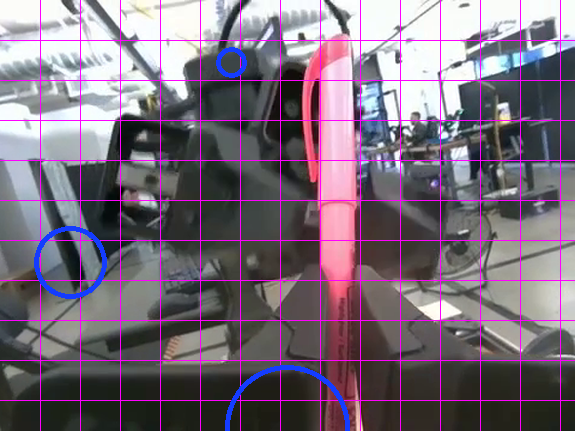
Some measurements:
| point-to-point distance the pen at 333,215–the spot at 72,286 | 5.5 m. |
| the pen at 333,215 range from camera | 0.1 m. |
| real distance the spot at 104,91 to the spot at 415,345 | 5.6 m. |
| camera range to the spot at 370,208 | 0.2 m. |
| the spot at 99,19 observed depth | 2.8 m. |
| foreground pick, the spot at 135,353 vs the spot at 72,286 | The spot at 135,353. |
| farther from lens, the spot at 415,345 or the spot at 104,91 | The spot at 104,91. |
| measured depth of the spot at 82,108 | 5.2 m. |
